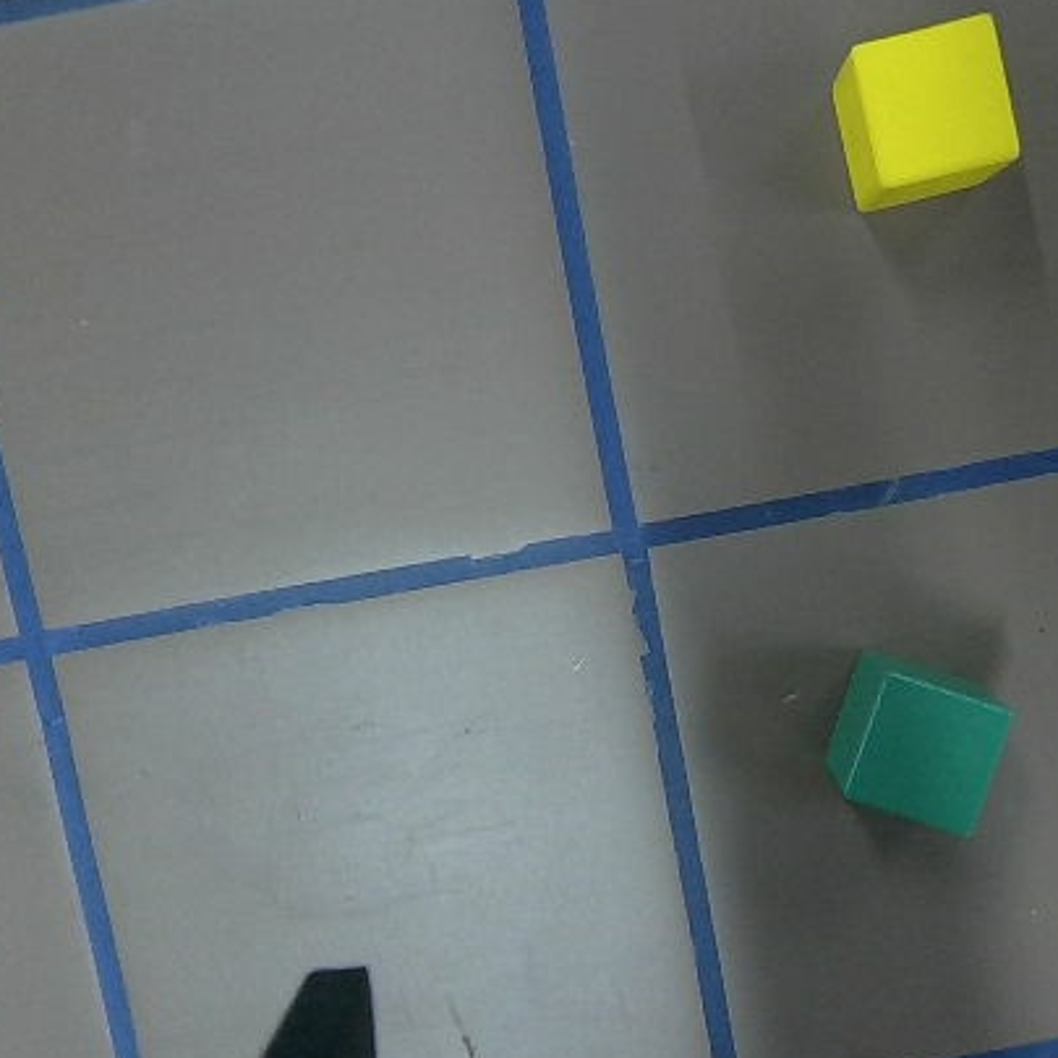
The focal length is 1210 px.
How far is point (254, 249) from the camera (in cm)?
46.4
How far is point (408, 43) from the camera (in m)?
0.457
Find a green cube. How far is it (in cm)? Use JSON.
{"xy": [923, 751], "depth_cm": 43.3}
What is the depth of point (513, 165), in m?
0.461
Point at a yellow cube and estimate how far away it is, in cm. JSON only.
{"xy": [928, 113], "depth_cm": 41.3}
